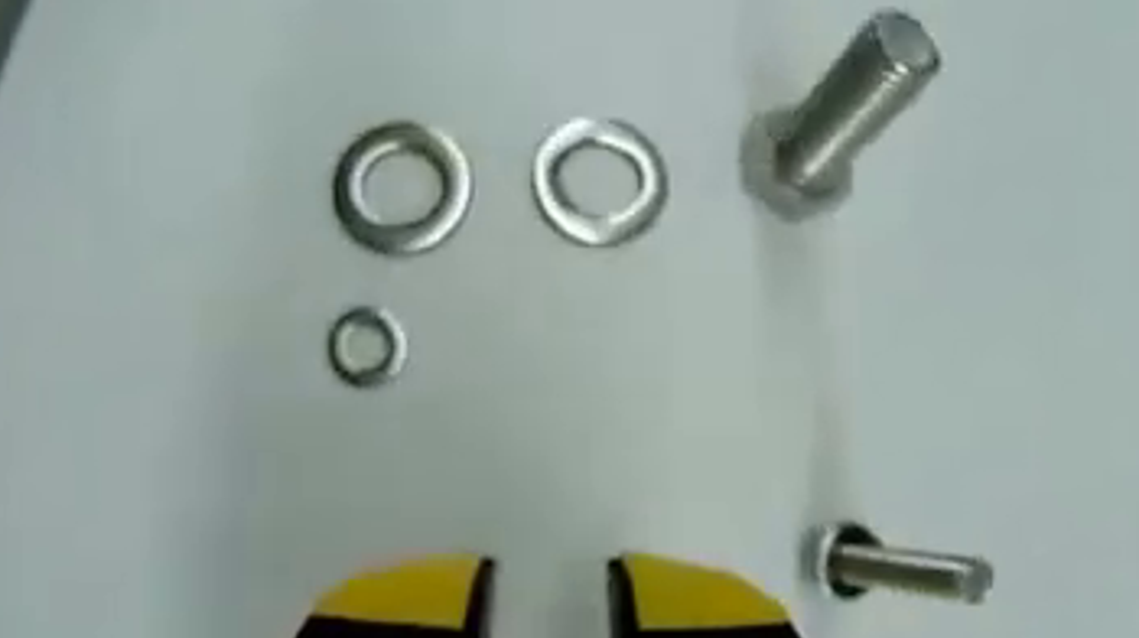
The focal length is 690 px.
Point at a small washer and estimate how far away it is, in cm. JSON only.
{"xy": [580, 226], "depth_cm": 17.5}
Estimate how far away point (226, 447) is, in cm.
15.3
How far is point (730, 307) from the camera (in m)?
0.17
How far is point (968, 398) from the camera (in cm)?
16.9
